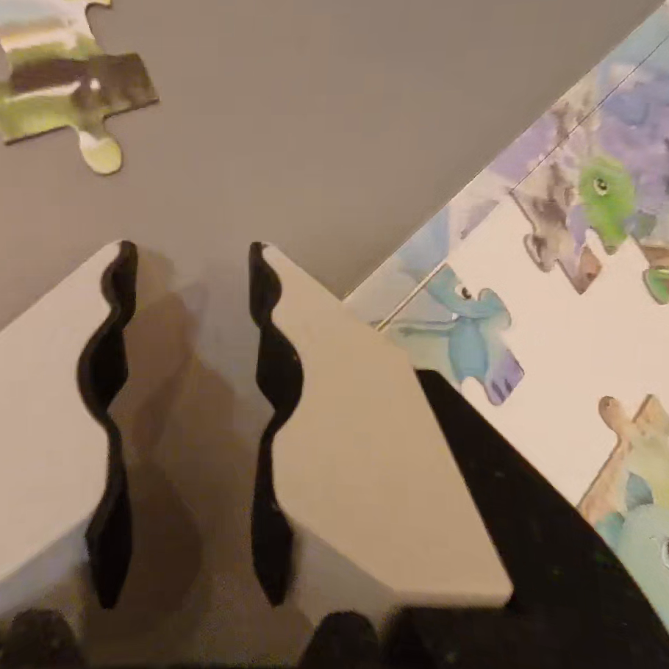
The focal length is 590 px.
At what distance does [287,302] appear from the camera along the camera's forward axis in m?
0.112

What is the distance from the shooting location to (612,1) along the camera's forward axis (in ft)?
0.966

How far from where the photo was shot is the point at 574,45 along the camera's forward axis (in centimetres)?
27.3

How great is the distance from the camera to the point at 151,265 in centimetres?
15.0

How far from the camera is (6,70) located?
0.441 feet

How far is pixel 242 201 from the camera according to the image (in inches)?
6.68

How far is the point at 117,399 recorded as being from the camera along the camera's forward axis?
0.459ft

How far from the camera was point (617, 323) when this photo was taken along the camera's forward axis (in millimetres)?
257
